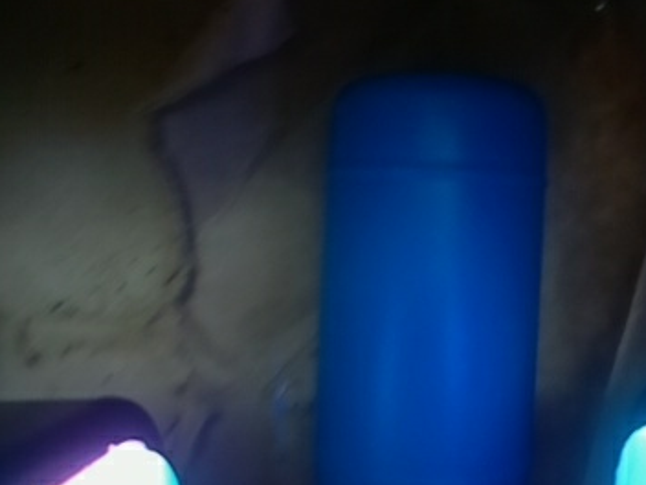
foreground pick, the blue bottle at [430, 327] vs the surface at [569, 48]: The blue bottle at [430, 327].
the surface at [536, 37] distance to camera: 13.0 centimetres.
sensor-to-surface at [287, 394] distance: 12.6 centimetres.
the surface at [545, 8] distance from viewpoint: 13.0 centimetres.
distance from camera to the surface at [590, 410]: 12.4 centimetres.
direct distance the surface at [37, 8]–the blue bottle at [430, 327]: 9.9 centimetres.
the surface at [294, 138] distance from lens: 12.6 centimetres.
